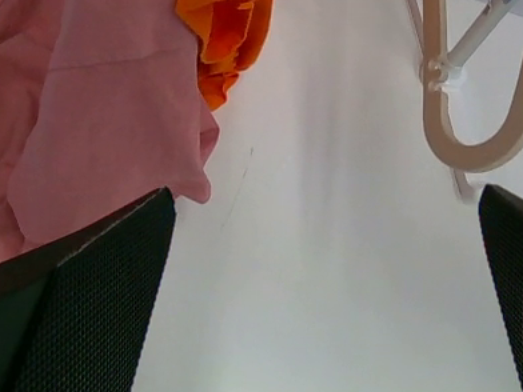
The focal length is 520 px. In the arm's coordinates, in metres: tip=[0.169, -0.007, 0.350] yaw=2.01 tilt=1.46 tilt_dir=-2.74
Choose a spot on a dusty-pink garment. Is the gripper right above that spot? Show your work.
Dusty-pink garment: at (64, 111)
Where the gripper would land: (193, 373)
Gap right in the image: about -0.106 m
Gap up in the image: about 0.104 m
Image right, in the arm's axes = (cos(yaw), sin(yaw)) = (cos(2.01), sin(2.01)) = (-0.425, 0.905)
Image up, in the arm's axes = (-sin(yaw), cos(yaw)) = (-0.905, -0.425)
Move = gap right * image right + gap up * image up = -0.106 * (-0.425, 0.905) + 0.104 * (-0.905, -0.425) = (-0.049, -0.140) m
Target = tip + move = (0.169, -0.007) + (-0.049, -0.140) = (0.120, -0.147) m
Distance to move = sqrt((-0.049)^2 + (-0.140)^2) = 0.148 m
Lined up (within 0.02 m)? 0.148 >= 0.02, so no
